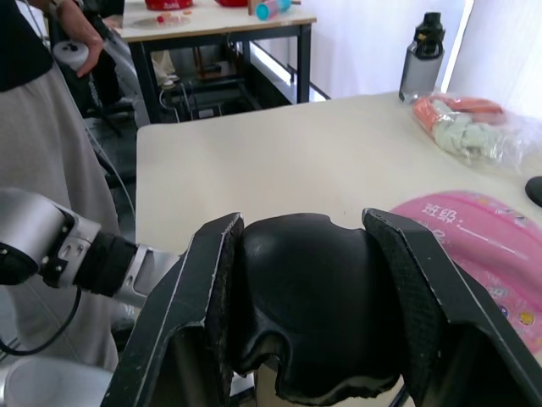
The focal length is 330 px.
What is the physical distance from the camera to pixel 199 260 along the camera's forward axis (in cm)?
7.0

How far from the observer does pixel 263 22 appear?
4.475 ft

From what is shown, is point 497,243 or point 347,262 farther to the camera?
point 497,243

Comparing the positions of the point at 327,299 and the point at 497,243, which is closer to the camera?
the point at 327,299

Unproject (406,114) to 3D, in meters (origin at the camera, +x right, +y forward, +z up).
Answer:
(0.337, 0.819, 0.209)

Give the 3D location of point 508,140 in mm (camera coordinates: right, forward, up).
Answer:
(429, 589, 104)

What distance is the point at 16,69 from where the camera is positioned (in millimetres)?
531

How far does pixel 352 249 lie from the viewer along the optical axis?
0.080 metres

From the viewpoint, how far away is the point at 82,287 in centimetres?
32.6

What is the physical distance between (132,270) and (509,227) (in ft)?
1.174

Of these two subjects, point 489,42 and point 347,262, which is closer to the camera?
point 347,262

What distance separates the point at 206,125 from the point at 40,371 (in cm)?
59.3

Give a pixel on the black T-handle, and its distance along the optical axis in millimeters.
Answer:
(306, 297), 70 millimeters

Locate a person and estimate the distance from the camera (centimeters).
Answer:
[37,103], 58.6 centimeters

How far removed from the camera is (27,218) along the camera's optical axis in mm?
300

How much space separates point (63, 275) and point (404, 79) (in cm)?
85.5

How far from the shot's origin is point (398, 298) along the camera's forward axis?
72 millimetres

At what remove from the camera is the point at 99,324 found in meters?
0.796

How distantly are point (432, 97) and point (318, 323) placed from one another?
2.609 ft
